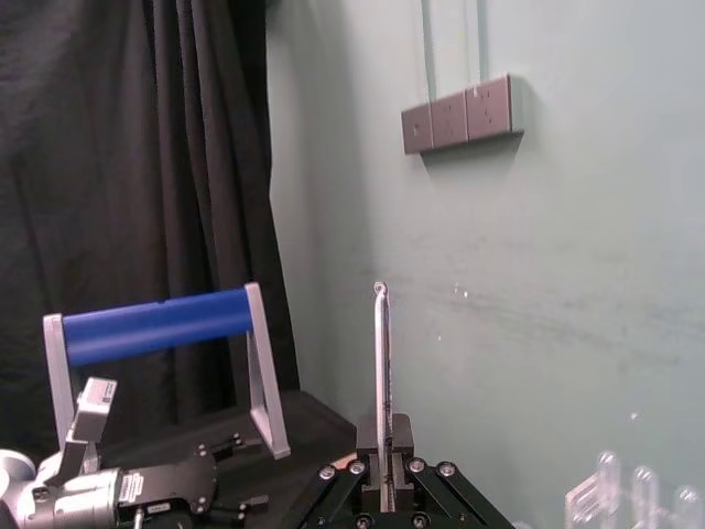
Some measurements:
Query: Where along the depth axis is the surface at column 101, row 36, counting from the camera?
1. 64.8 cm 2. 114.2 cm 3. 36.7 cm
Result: 2. 114.2 cm
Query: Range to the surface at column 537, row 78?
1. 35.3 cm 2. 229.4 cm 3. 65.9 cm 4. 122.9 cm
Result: 3. 65.9 cm
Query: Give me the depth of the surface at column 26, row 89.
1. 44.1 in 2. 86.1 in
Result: 1. 44.1 in
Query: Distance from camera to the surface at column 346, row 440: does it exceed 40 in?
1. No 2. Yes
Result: 1. No
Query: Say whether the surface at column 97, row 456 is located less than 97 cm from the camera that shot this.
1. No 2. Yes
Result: 2. Yes
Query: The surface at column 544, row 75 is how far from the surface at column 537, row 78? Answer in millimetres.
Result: 13 mm
